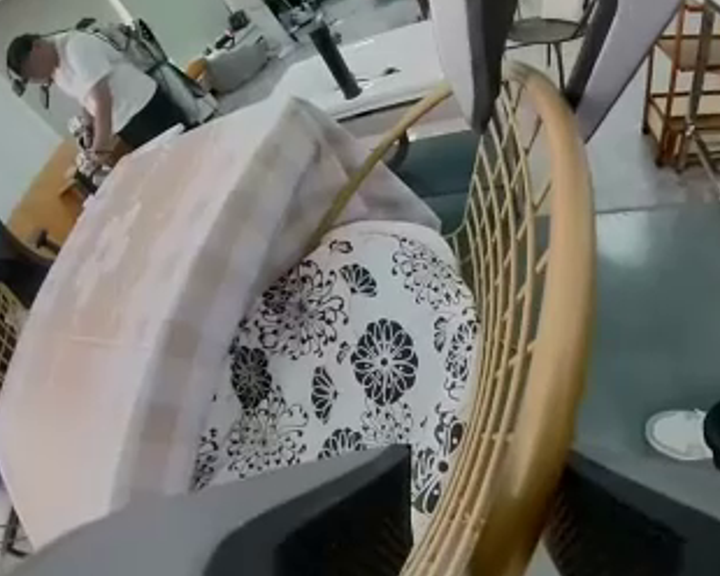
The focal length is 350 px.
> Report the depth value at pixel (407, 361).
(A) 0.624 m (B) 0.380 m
(B)
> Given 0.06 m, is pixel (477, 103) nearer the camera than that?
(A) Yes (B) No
(B)
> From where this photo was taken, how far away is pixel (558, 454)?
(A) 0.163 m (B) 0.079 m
(B)
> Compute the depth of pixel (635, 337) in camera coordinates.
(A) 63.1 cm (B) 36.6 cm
(A)
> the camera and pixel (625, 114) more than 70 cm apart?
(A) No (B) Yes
(B)
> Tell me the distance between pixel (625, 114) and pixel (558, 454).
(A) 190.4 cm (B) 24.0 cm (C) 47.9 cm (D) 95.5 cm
(A)
